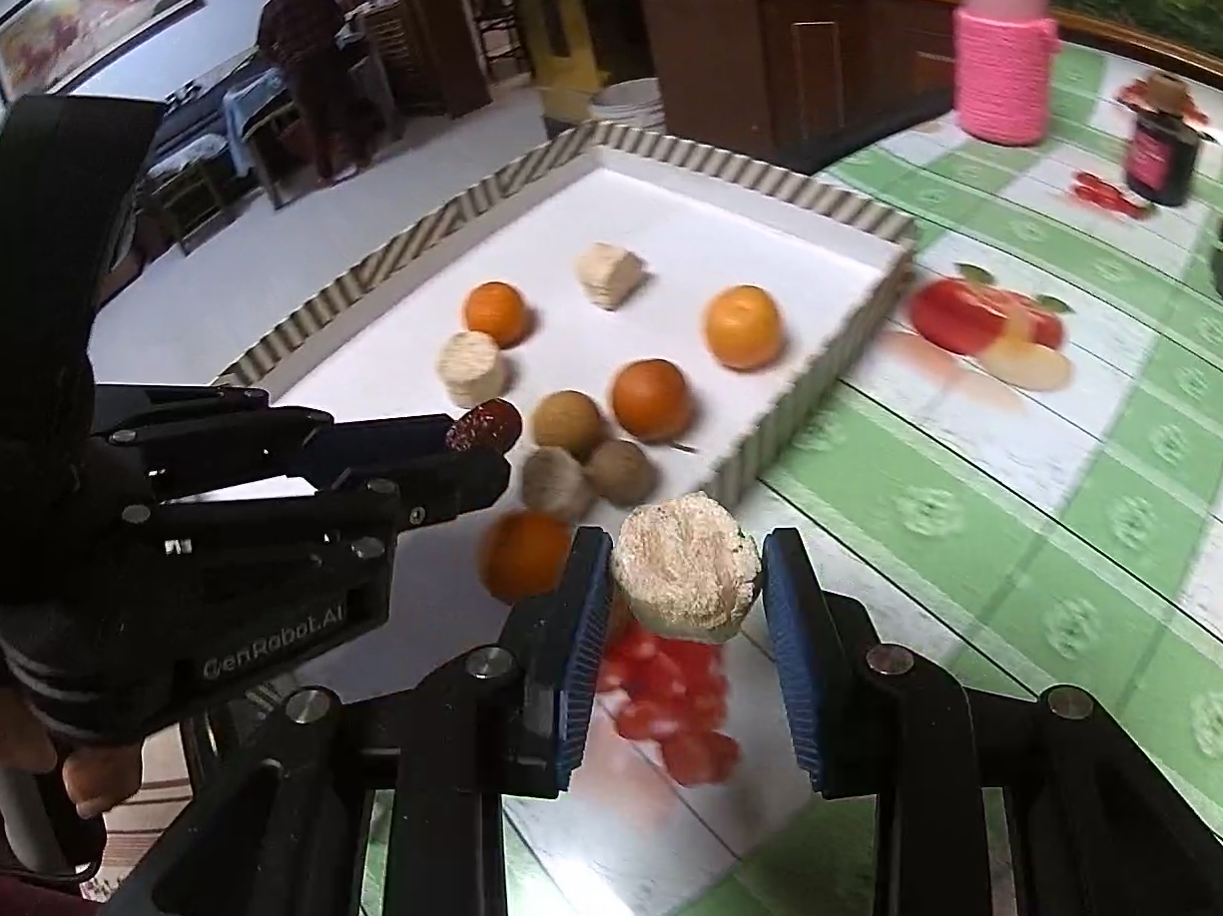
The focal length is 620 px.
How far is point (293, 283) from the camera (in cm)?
208.5
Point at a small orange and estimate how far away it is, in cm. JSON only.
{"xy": [742, 319], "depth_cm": 24.1}
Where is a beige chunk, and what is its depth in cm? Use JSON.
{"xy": [686, 567], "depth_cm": 11.2}
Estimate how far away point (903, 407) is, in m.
0.237
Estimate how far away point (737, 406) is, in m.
0.244
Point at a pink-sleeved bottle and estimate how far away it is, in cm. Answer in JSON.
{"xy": [1007, 40], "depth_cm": 34.0}
